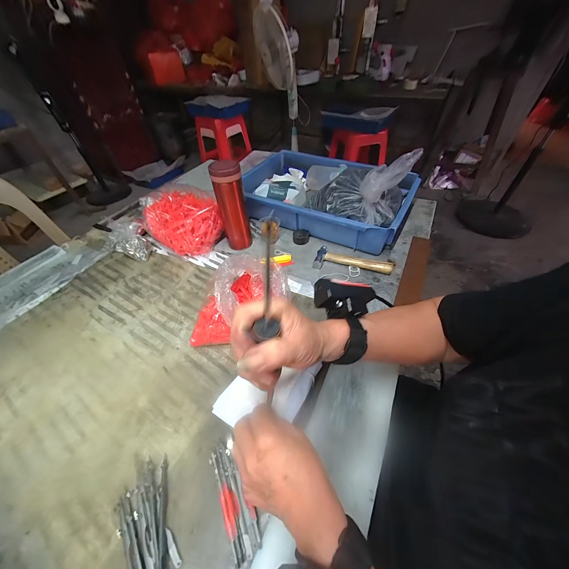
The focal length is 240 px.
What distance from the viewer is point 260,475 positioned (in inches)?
8.49

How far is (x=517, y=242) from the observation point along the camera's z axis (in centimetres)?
149.2

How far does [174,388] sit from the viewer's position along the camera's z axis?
1.198 ft

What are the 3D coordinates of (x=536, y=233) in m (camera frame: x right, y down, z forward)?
(1.562, -0.314, 1.512)

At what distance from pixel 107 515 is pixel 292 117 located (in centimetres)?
256.0

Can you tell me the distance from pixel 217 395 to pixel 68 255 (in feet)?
1.741

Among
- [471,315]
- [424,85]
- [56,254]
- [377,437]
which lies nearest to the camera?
[471,315]

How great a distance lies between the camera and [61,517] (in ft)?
0.902

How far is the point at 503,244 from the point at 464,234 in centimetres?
20.8

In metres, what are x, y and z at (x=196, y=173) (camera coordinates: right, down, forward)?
(-0.353, -0.443, 0.971)

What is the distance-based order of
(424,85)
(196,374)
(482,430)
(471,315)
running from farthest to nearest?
(424,85) → (196,374) → (471,315) → (482,430)

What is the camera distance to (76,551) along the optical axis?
0.835 ft

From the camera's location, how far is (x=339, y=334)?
0.823ft

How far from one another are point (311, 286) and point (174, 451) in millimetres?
338

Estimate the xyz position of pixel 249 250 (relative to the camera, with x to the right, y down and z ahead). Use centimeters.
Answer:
(-8.2, -8.0, 57.9)

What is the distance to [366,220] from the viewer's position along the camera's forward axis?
497 millimetres

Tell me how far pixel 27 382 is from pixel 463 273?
1693 mm

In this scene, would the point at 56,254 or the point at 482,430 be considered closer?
the point at 482,430

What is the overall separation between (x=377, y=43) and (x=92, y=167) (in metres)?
2.554

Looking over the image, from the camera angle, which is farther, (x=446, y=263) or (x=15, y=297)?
(x=446, y=263)

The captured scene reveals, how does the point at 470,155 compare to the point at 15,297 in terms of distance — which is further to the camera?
the point at 470,155

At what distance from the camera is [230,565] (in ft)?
0.795

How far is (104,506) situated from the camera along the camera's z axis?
0.915 feet
